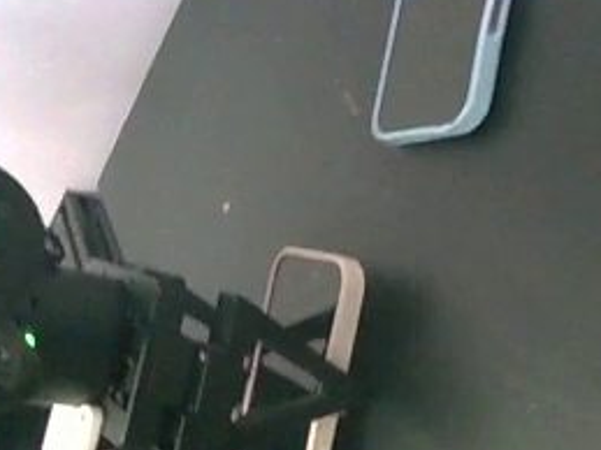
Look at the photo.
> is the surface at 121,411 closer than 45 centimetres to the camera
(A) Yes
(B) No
A
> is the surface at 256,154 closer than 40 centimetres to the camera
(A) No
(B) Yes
A
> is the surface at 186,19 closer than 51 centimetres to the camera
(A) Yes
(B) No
B
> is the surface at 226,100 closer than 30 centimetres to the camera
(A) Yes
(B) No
B
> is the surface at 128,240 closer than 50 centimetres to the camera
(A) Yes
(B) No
B
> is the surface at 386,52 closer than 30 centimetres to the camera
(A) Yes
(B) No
B
